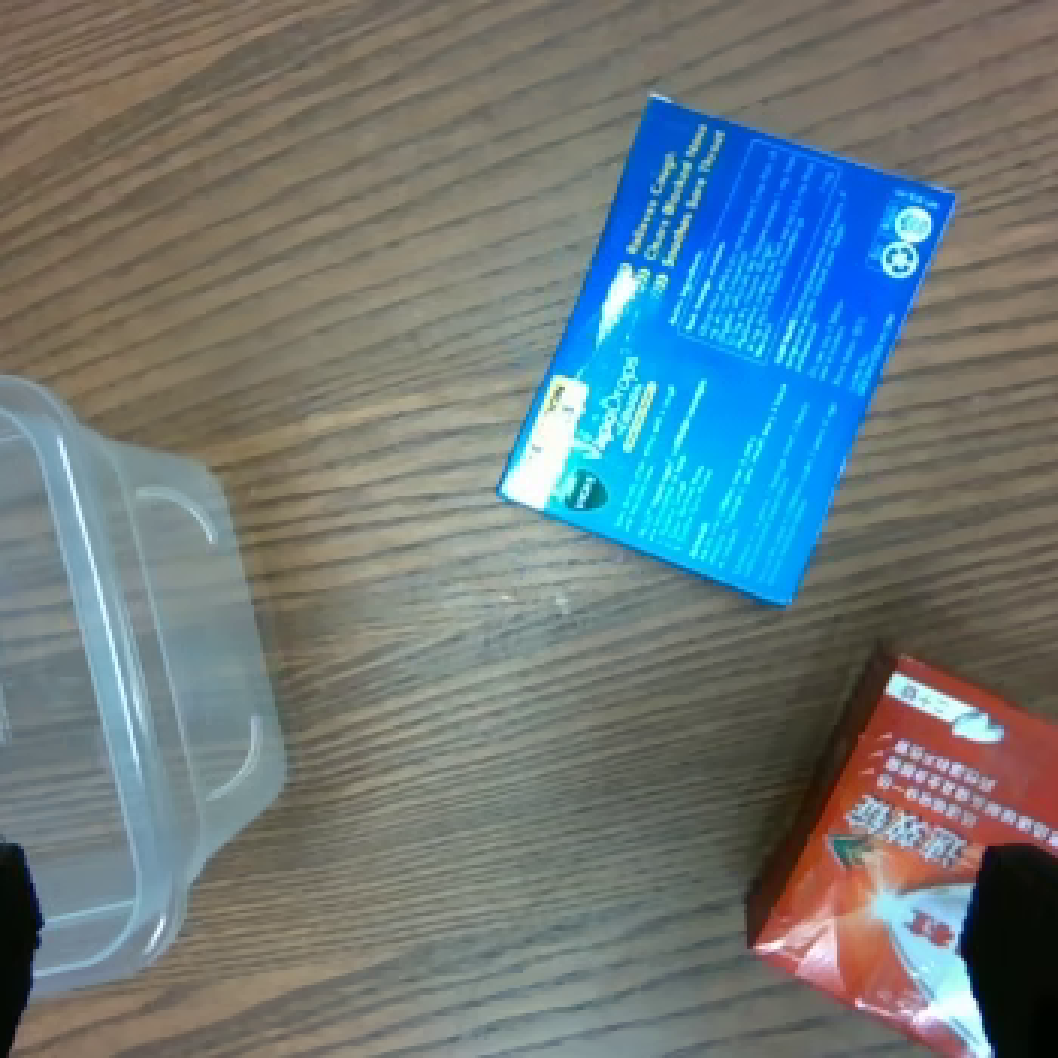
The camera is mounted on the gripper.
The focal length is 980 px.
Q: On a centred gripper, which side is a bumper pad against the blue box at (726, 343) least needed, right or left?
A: Left.
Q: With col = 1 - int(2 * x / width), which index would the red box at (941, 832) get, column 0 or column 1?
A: Column 0.
